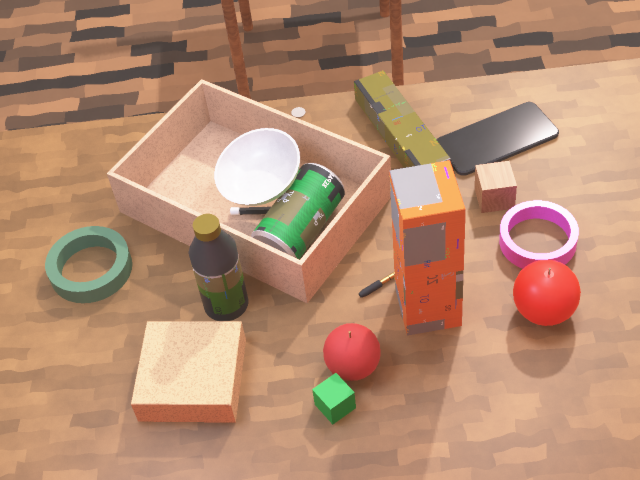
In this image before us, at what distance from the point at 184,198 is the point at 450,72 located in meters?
1.513

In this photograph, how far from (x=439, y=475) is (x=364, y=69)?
1.825 meters

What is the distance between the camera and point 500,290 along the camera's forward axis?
1297mm

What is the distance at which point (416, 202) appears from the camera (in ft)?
3.667

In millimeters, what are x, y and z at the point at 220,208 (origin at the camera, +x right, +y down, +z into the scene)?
(-131, -41, 1415)

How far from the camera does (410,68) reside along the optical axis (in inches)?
111.17

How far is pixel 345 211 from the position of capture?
4.261 ft

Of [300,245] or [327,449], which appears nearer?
[327,449]

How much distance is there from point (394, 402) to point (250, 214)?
33.7 centimetres

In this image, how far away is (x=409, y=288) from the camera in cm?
119.6

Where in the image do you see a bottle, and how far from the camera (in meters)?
(217, 270), 1.225 meters

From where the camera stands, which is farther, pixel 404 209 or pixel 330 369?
pixel 330 369

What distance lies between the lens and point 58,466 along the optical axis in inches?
47.05

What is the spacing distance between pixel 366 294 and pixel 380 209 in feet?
0.459

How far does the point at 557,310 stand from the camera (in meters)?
1.213

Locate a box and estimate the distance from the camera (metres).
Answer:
[189,371], 1.213 metres

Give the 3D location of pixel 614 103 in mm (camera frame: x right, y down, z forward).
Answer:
(404, -187, 1481)

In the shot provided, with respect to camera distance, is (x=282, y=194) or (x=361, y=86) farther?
(x=361, y=86)

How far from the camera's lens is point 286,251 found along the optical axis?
1.297 metres
